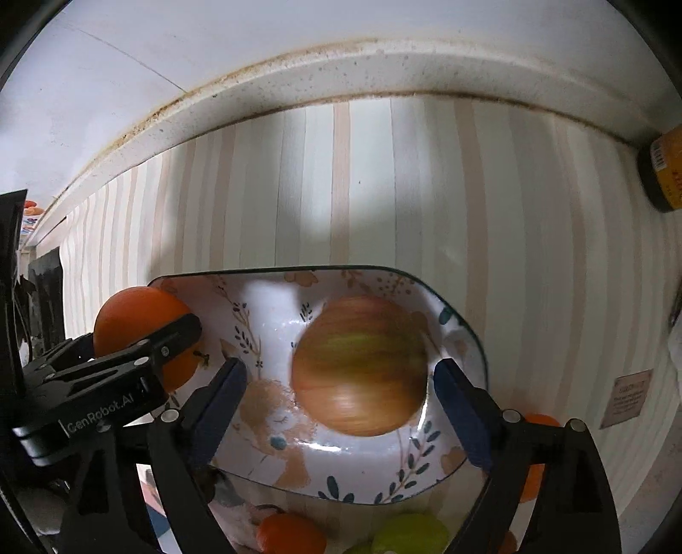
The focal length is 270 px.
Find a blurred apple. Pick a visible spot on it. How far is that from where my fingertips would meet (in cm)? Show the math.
Where the fingertips would meet: at (341, 362), depth: about 12.9 cm
Blurred apple: at (360, 367), depth: about 9.4 cm
Ahead = object depth - fingertip depth = 9.4 - 12.9 = -3.5 cm
Right of the fingertips: about 0.7 cm
Down from the fingertips: about -0.8 cm
Straight-line distance = sqrt(ahead^2 + right^2 + down^2) = sqrt((-3.5)^2 + 0.7^2 + (-0.8)^2) = 3.7 cm
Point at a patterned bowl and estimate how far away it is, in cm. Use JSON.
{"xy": [465, 337], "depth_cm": 11.8}
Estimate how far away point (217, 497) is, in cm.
20.4
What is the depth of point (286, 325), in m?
0.159
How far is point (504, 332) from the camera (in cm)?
13.5
